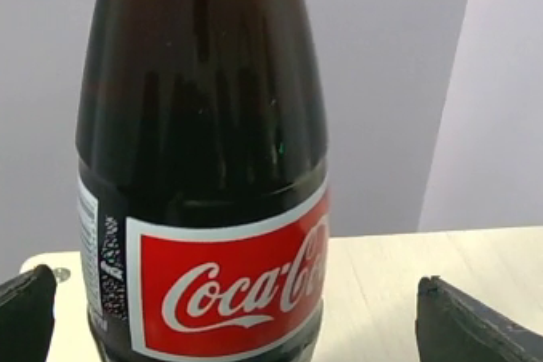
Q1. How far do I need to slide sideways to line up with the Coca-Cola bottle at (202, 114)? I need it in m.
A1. left by 0.004

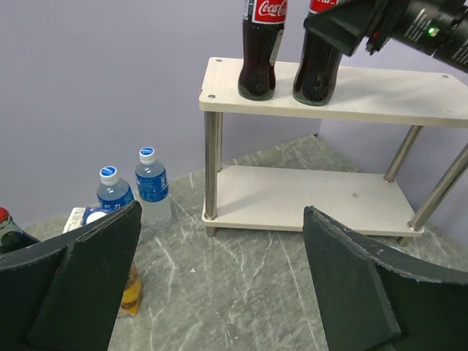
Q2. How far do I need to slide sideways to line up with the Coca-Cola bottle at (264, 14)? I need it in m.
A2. right by 0.042

